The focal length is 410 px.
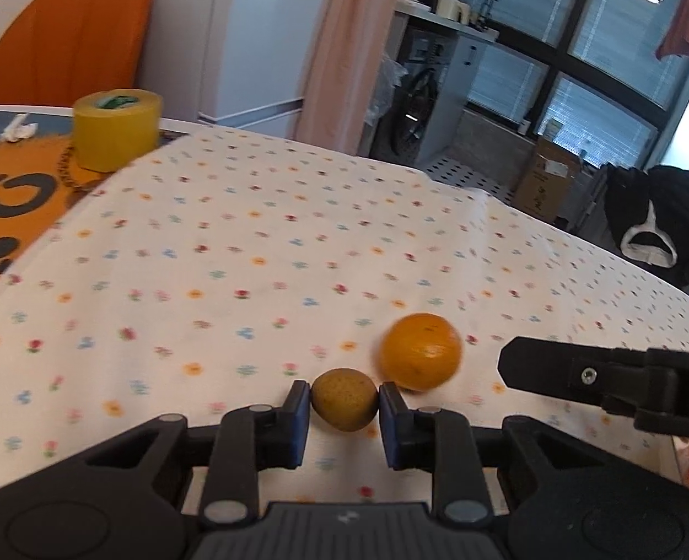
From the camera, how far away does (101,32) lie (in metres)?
0.641

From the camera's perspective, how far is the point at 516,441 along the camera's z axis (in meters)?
0.081

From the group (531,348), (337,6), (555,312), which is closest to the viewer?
(531,348)

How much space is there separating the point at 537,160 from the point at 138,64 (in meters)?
2.110

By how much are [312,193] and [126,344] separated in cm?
20.1

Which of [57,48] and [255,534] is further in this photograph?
[57,48]

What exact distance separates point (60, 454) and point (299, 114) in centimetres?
105.0

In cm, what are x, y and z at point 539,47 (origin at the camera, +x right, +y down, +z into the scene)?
(123.2, -148.8, 208.9)

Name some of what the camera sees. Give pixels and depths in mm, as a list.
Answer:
- small round brownish-green fruit [343,398]: 140 mm

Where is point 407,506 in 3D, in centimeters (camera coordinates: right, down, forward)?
(1.0, 3.7, 6.0)

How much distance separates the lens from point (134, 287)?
18.4 cm

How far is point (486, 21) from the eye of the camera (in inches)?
85.47

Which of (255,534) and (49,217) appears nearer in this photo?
(255,534)

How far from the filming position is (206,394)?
166mm

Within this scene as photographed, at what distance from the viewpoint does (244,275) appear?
0.754 ft

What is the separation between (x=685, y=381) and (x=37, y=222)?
33.9cm

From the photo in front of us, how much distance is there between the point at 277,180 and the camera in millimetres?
324

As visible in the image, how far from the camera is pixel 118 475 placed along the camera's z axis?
0.202 feet
